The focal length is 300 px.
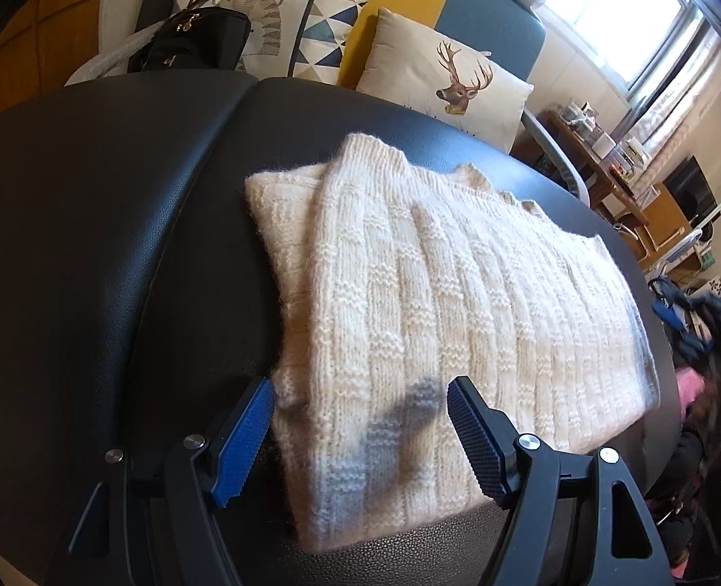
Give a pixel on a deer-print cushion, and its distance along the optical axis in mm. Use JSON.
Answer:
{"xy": [447, 83], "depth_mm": 619}

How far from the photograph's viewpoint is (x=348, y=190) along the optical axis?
0.548ft

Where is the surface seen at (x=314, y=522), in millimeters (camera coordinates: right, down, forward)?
(-17, 82, 86)

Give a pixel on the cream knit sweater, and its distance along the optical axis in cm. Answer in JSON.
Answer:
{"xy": [441, 328], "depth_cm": 13.5}

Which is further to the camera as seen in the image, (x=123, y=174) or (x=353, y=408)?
(x=123, y=174)

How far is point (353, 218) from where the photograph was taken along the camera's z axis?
155mm

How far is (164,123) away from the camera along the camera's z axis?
213 mm

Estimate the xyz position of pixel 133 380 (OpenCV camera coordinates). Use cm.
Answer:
(-10.9, 4.0, 11.2)

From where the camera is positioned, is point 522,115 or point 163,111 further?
point 522,115

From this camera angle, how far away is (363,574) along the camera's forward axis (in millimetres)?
99

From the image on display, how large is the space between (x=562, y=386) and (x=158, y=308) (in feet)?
0.77

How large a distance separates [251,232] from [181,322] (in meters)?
0.07

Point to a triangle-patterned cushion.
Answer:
(295, 30)

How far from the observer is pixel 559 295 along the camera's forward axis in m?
0.19

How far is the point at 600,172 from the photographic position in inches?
31.47

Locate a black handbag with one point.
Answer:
[192, 40]

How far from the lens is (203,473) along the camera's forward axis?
62mm

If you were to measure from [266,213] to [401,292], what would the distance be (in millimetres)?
83

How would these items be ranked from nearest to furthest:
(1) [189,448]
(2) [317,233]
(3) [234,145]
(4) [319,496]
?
(1) [189,448] → (4) [319,496] → (2) [317,233] → (3) [234,145]

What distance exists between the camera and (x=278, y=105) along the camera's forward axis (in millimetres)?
271

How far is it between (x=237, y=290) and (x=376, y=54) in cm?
75.0
